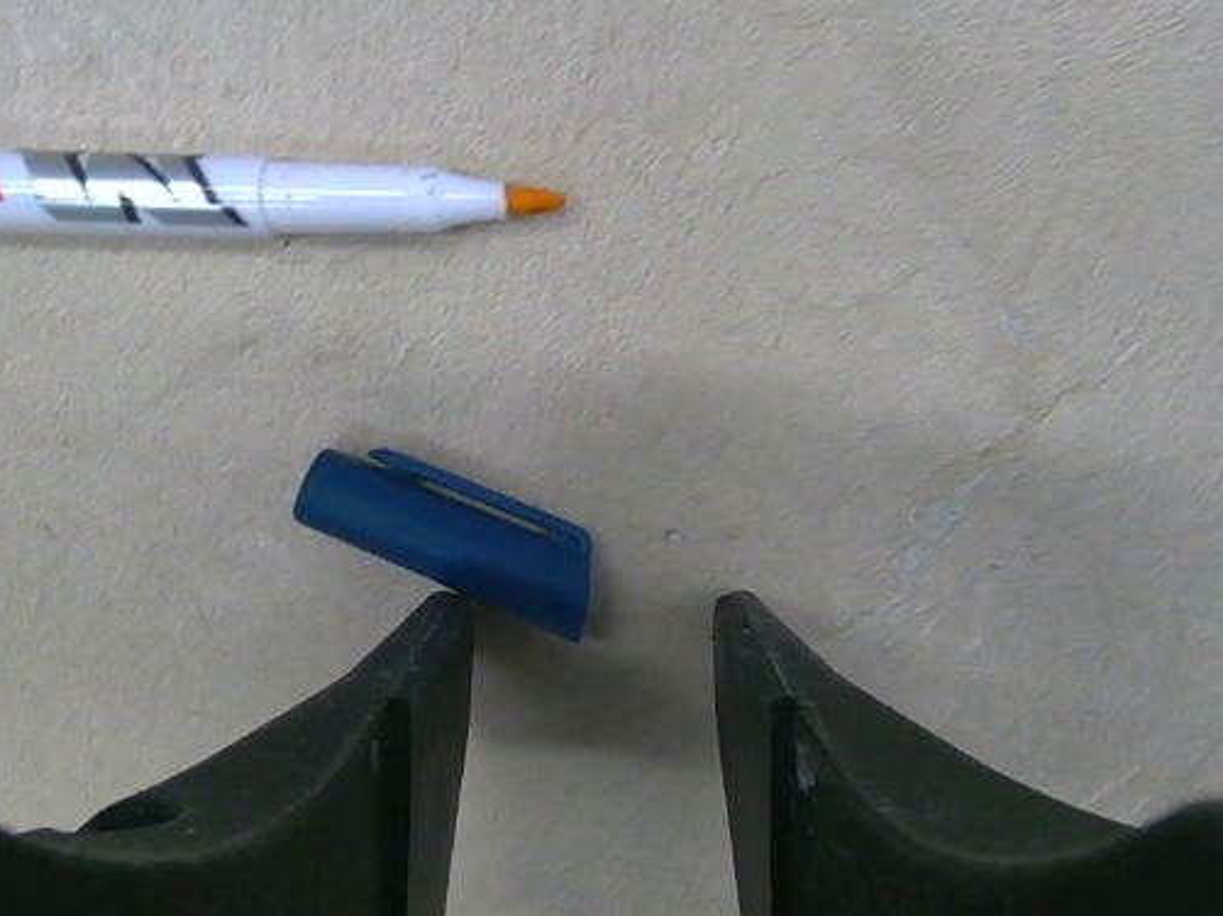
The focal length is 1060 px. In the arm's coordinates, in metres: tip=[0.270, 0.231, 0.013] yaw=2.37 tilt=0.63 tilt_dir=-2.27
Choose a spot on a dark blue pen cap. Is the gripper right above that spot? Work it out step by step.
Dark blue pen cap: at (501, 550)
Going straight down, the gripper lands at: (592, 615)
Error right in the picture ≈ -0.013 m
Error up in the picture ≈ 0.011 m
Picture right, in the arm's axes = (cos(yaw), sin(yaw)) = (cos(2.37), sin(2.37)) = (-0.717, 0.697)
Picture up, in the arm's axes = (-sin(yaw), cos(yaw)) = (-0.697, -0.717)
Move = error right × picture right + error up × picture up = -0.013 × (-0.717, 0.697) + 0.011 × (-0.697, -0.717) = (0.002, -0.017) m
New position = tip + move = (0.270, 0.231) + (0.002, -0.017) = (0.272, 0.214) m
Distance to move = √(0.002² + (-0.017)²) = 0.017 m
Lined up (within 0.02 m)? 0.017 < 0.02, so yes
